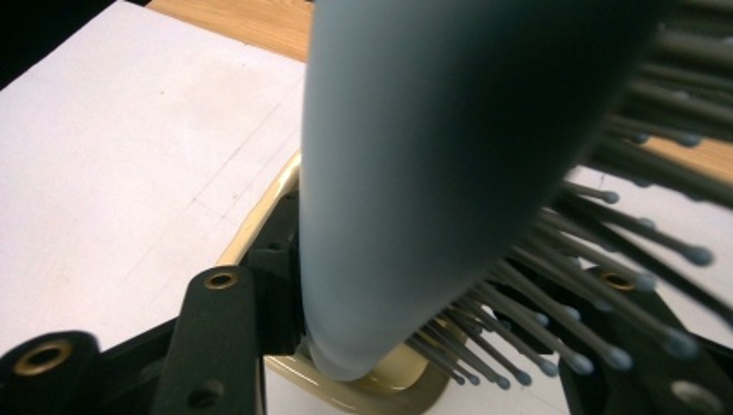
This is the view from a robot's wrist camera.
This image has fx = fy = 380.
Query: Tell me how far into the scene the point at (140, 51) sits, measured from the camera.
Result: 14.5 in
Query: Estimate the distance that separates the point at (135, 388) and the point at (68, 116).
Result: 14.7 in
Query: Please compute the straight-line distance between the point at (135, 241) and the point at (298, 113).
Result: 5.9 in
